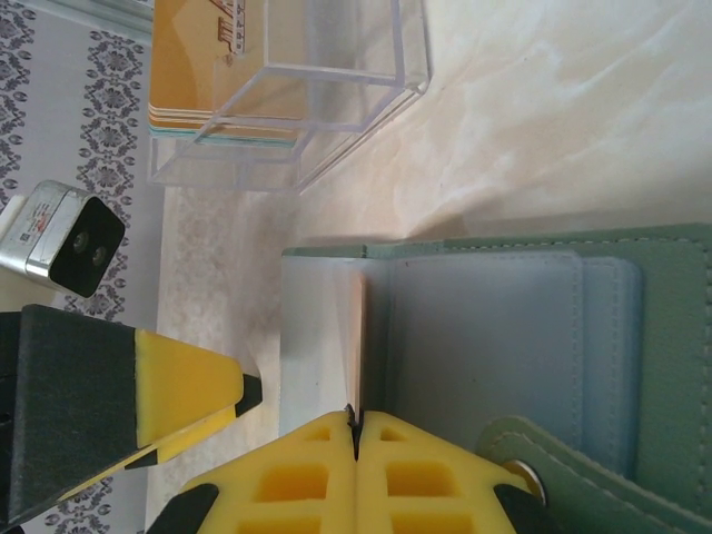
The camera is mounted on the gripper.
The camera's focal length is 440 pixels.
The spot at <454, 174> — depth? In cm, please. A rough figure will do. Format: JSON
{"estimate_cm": 12}
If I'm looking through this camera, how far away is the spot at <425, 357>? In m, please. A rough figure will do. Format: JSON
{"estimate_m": 0.11}
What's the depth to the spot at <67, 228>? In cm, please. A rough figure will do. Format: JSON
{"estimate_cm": 19}
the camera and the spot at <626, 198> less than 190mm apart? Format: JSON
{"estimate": true}
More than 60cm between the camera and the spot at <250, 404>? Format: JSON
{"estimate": false}
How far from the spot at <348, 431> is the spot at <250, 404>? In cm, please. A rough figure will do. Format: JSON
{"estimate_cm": 17}
